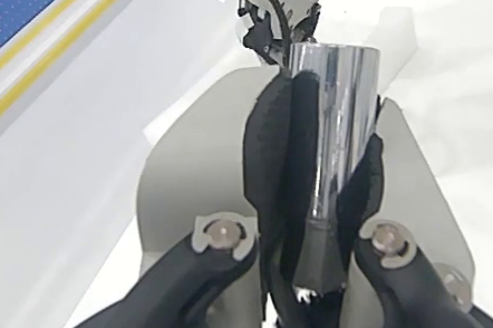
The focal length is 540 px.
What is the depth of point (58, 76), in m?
2.17
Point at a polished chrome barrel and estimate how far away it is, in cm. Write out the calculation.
Pixel: (339, 77)
Edges: (318, 292), (335, 44)
Apparent size = sqrt((335 - 318)^2 + (292 - 44)^2) = 249 px
Actual size ≈ 4.8 cm
Distance from the camera = focal length * actual size / apparent size = 540 * 4.8 / 249 = 10.4 cm
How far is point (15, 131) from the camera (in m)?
1.94
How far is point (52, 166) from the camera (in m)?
1.69
